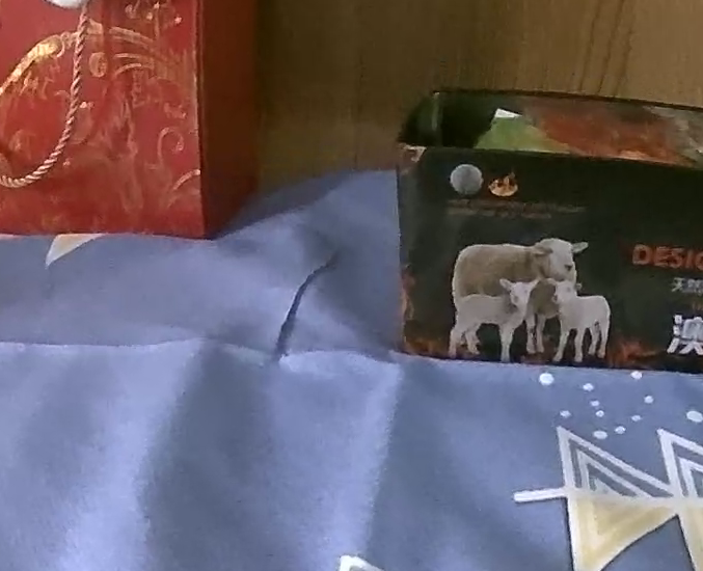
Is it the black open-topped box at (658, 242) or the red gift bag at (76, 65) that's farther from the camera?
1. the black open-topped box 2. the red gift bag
2
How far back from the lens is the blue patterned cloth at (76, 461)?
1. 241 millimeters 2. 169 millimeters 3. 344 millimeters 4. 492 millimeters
1
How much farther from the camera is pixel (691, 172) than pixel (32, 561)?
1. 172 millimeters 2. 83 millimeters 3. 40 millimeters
3
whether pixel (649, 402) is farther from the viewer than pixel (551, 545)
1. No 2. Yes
2
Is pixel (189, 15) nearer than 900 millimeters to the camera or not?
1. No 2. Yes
2
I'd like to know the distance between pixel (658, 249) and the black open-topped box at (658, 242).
3 millimeters
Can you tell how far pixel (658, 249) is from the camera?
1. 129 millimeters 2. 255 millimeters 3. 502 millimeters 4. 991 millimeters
2
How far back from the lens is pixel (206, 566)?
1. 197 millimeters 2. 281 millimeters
1
